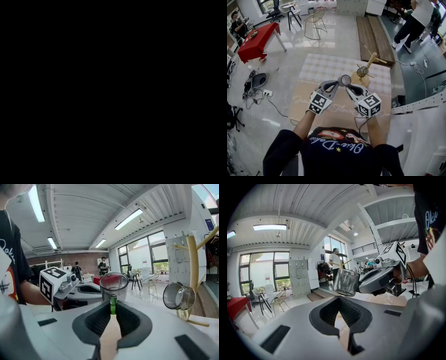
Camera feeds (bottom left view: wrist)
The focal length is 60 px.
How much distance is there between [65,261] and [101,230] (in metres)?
3.356

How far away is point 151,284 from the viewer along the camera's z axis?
2354mm

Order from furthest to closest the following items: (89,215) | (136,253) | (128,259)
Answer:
(128,259)
(136,253)
(89,215)

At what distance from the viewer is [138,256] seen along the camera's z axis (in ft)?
11.831

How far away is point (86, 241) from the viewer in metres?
3.526

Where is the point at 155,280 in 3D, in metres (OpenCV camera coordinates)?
(2.102, 0.425, 2.411)

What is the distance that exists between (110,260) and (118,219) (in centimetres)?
361.9

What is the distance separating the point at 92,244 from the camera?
146.97 inches

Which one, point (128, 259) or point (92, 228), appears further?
point (128, 259)

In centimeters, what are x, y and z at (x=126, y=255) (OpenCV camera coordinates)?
(124.0, -118.9, 439.4)

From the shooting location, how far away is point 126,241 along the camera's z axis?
3790 mm

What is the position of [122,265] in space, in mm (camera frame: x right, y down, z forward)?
(1036, -520, 4798)

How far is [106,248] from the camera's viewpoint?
5243mm

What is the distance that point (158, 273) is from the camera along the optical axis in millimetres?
2703

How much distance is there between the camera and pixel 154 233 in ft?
8.211

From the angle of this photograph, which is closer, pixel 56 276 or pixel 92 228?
pixel 56 276

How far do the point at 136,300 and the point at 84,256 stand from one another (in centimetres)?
495.5

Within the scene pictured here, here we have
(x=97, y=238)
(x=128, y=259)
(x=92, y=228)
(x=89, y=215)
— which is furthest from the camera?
(x=128, y=259)

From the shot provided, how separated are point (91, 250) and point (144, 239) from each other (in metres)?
3.817

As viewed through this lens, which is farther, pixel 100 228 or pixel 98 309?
pixel 100 228

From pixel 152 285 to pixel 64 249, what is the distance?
5.695 metres

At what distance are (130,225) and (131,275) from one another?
236.1 centimetres

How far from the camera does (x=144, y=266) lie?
9.224 feet
